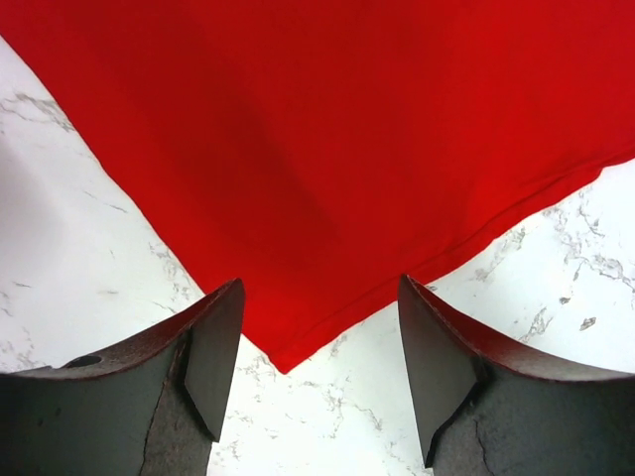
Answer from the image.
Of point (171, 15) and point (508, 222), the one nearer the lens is point (171, 15).
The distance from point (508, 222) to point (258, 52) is 15 cm.
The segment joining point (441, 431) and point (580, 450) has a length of 5 cm.
